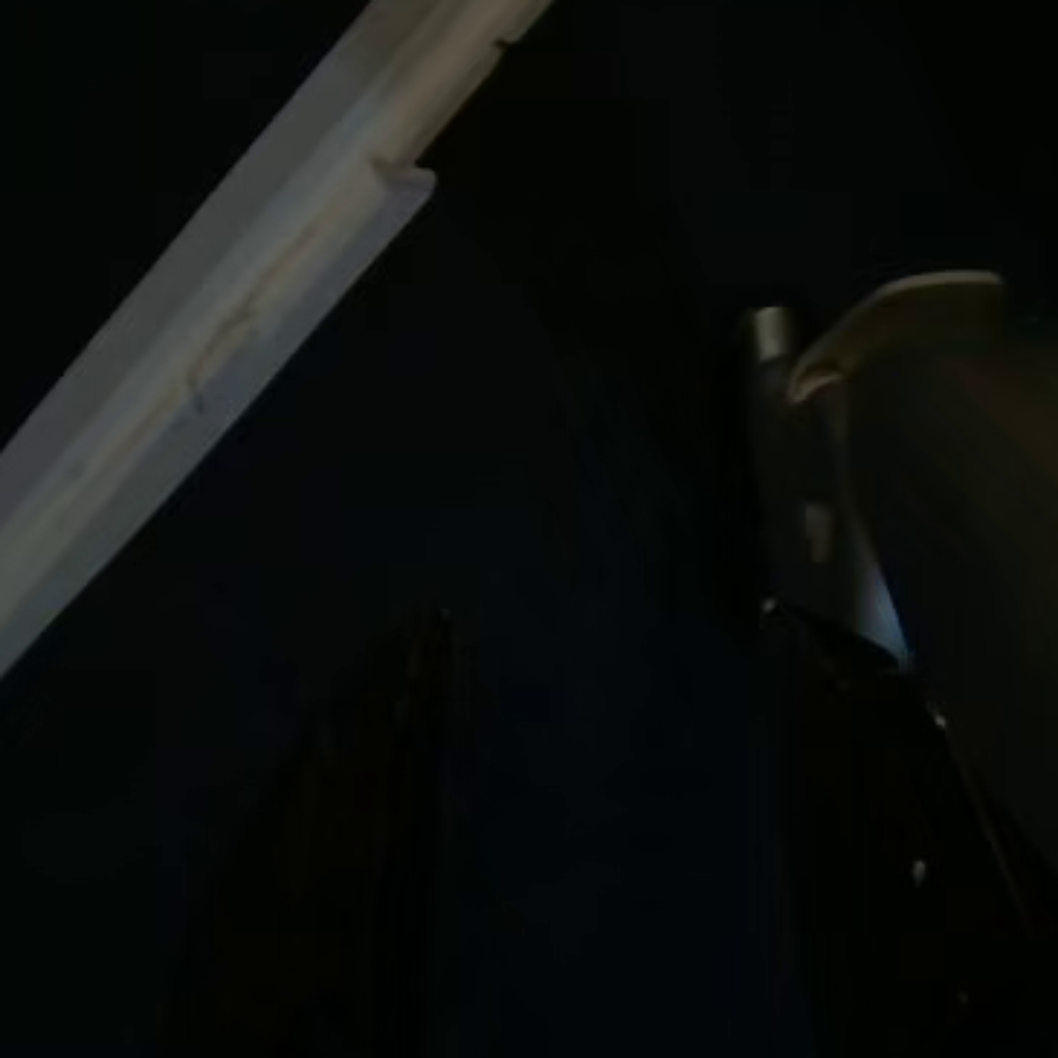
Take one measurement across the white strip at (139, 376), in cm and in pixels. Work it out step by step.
Physical size ≈ 7.7 cm
Edges: (95, 339), (215, 439)
Apparent size = sqrt((215 - 95)^2 + (439 - 339)^2) = 156 px
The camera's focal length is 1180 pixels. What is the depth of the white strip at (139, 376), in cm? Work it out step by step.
Distance = focal length * physical size / apparent size = 1180 * 7.7 / 156 = 58.2 cm
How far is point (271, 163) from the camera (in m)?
0.576
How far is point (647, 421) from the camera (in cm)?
63.9
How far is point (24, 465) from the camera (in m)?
0.615
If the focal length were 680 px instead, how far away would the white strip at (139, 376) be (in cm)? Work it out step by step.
Distance = focal length * physical size / apparent size = 680 * 7.7 / 156 = 33.6 cm
